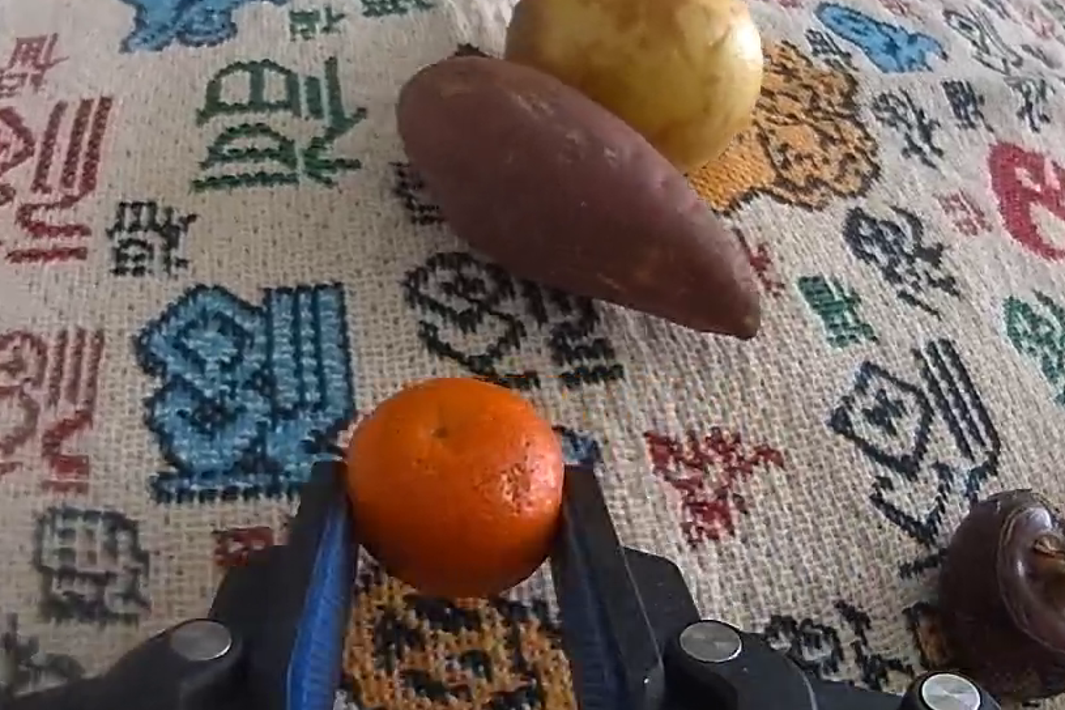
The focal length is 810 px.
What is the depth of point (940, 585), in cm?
13.7
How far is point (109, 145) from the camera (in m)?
0.199
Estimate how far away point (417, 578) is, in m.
0.104
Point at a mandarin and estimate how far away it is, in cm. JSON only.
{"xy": [455, 485], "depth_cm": 9.8}
